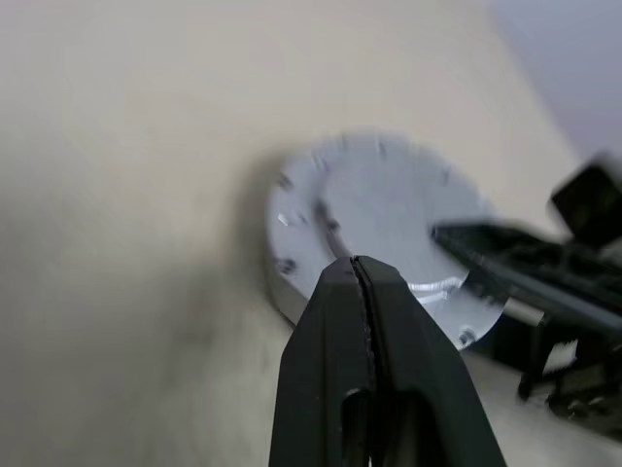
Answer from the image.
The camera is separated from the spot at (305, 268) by 13 cm.
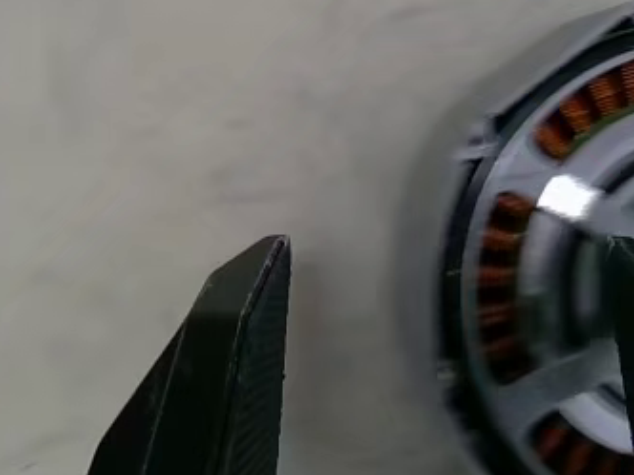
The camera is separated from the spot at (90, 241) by 11 cm.
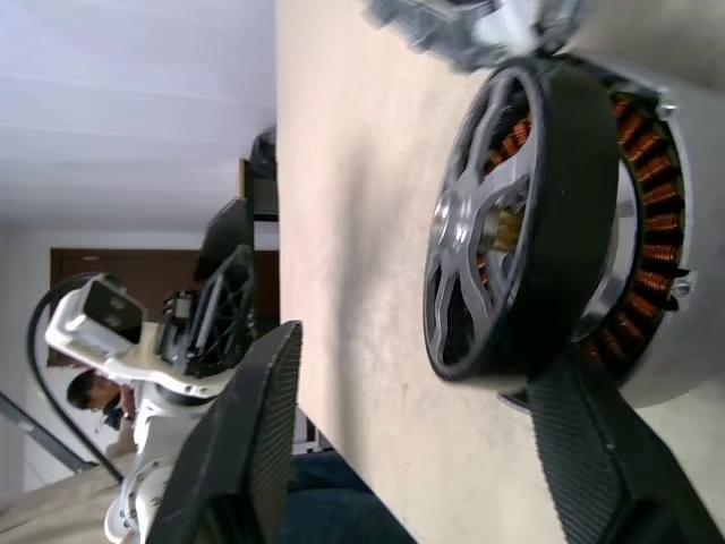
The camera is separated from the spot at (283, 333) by 9 cm.
